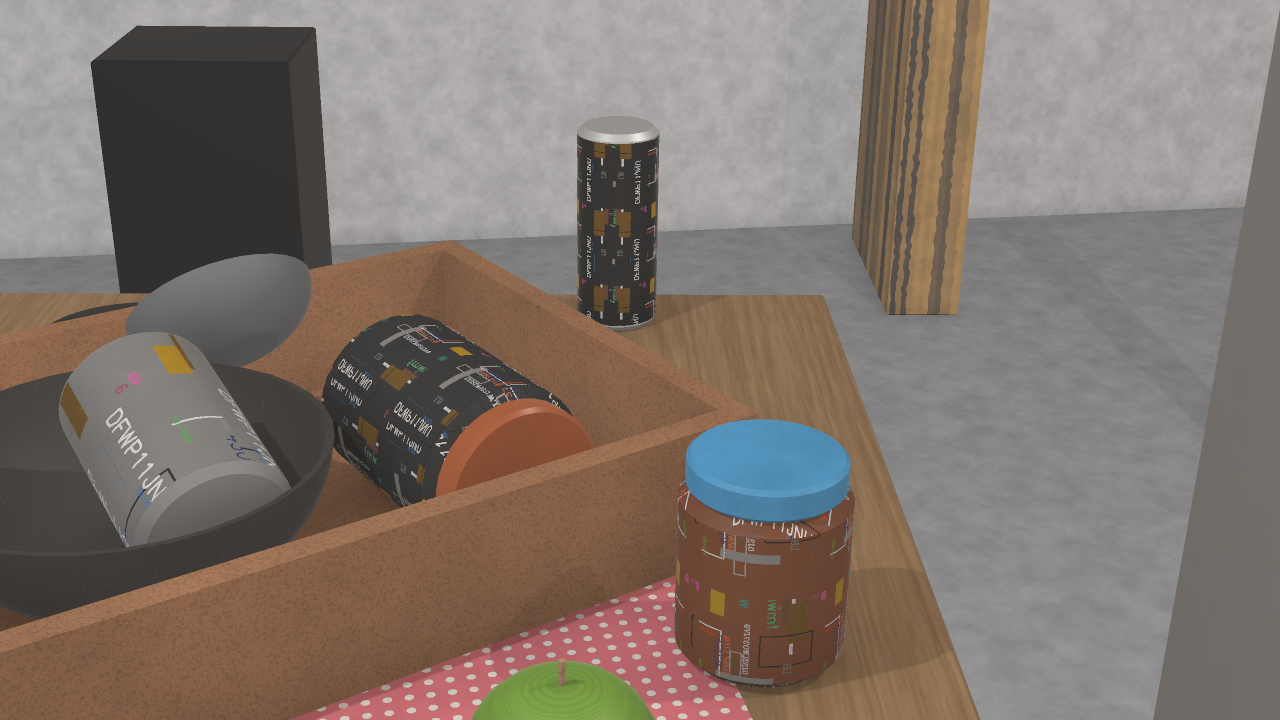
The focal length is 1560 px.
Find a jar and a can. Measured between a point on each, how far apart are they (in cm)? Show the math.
Jar: pixel (439, 411), depth ≈ 73.4 cm
Can: pixel (164, 439), depth ≈ 68.4 cm
Offset in the image plane ≈ 11.4 cm
Depth offset = 73.4 - 68.4 = 5.0 cm
Straight-line distance = sqrt(offset in the image plane^2 + depth offset^2) = sqrt(11.4^2 + 5.0^2) = 12.4 cm
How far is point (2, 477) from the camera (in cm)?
77.1
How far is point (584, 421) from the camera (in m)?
0.866
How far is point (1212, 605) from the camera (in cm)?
115.6
